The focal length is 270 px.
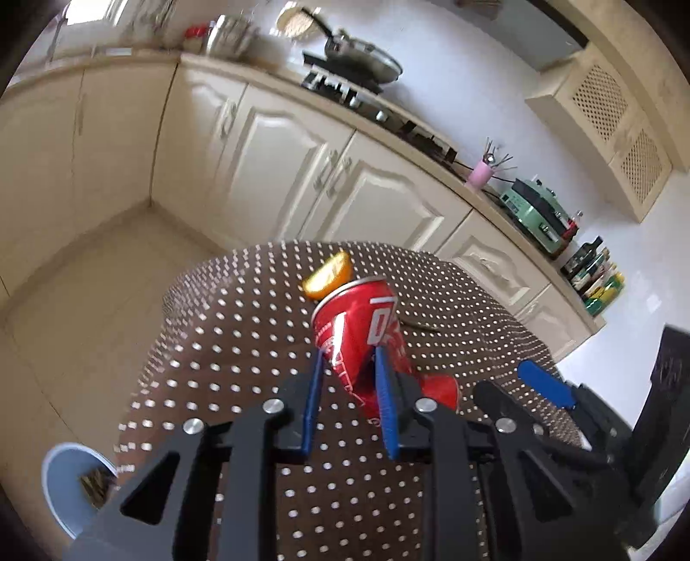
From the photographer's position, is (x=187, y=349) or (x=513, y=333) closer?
(x=187, y=349)

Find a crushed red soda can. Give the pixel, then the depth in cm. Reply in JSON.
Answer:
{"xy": [357, 319], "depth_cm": 12.7}

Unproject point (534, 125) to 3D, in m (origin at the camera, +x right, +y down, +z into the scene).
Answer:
(0.894, -0.772, 0.848)

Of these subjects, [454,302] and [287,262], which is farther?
[454,302]

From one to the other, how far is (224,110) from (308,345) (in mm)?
919

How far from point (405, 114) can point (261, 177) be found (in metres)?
0.52

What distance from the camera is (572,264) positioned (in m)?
0.86

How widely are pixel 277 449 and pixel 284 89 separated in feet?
2.81

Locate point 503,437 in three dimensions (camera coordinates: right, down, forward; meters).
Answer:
(0.047, 0.045, 0.060)

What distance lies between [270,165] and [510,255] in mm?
826

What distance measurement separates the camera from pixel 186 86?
2.118 feet

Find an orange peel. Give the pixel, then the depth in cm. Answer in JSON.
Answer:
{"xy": [327, 276], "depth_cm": 19.1}

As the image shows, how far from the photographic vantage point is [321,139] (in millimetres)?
692

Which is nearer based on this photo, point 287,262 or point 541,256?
point 287,262

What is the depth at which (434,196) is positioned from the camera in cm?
70.5

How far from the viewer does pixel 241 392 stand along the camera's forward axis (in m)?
0.13

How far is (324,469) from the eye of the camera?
117 mm

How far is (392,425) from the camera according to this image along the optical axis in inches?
2.97

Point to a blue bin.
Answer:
[64,487]

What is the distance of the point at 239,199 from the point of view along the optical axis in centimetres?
88.1

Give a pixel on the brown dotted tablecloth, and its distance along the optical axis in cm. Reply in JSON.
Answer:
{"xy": [224, 345], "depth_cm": 14.1}
